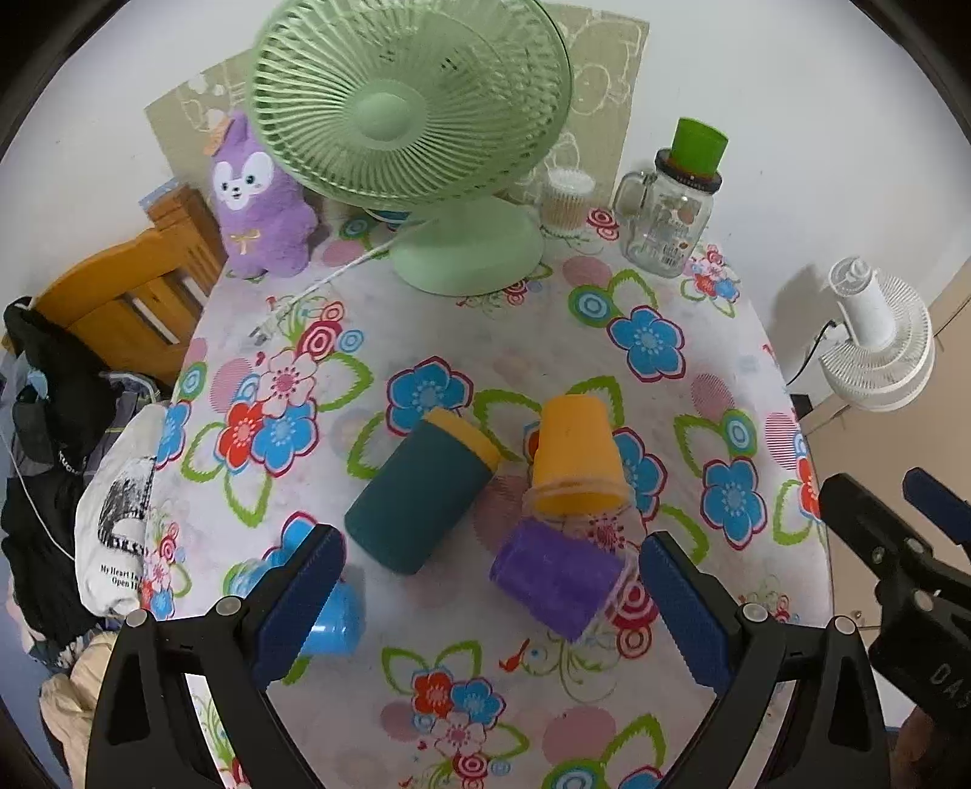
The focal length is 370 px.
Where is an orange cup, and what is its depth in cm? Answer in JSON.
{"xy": [574, 457], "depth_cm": 23.2}
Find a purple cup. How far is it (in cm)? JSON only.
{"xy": [556, 576], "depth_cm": 20.6}
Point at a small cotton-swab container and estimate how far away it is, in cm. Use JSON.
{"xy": [567, 201], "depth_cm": 36.0}
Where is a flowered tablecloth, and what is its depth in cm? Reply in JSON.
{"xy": [656, 339], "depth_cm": 34.7}
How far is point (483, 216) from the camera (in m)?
0.39
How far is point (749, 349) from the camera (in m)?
0.35
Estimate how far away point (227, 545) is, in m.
0.26
